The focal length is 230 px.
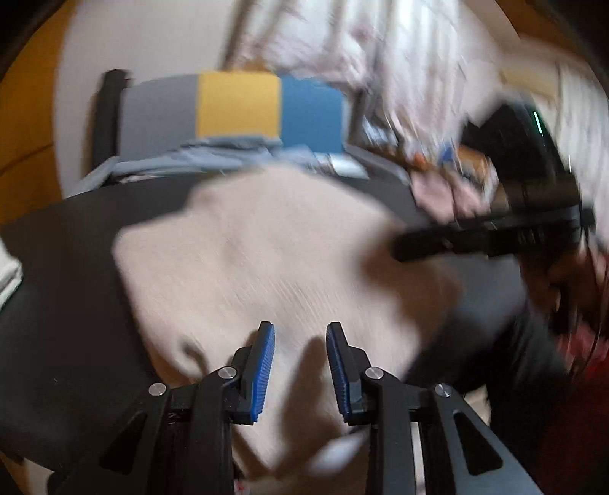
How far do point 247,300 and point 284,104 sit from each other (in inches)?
43.66

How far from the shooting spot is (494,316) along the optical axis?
8.57 inches

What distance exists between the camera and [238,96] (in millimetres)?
823

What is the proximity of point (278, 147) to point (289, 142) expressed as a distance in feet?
0.241

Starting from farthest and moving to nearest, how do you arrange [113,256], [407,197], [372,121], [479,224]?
[372,121] > [407,197] > [113,256] > [479,224]

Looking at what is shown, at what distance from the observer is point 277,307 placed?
0.450 feet

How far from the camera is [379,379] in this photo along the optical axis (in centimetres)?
7.1

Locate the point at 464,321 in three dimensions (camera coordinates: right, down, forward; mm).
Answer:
(184, 60, 208)

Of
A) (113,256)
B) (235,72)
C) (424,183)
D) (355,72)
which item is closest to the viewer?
(113,256)

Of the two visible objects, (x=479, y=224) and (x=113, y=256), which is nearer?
(x=479, y=224)

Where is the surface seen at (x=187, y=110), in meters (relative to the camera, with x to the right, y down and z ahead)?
(-0.486, -0.678, 0.767)

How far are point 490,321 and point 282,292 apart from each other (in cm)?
25.7

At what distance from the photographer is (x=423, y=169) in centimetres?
116.7

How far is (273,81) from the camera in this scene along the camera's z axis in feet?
2.798

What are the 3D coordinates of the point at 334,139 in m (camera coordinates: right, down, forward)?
(0.185, -0.671, 1.095)

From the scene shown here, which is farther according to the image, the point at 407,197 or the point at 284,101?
the point at 284,101

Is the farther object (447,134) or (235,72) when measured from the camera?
(447,134)

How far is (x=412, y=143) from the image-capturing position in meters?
1.278

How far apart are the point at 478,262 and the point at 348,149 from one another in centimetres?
106.5

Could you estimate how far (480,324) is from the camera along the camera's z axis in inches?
8.09

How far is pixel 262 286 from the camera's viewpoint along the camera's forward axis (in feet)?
0.476

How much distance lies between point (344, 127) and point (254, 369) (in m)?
1.327

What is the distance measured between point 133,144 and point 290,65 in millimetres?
883
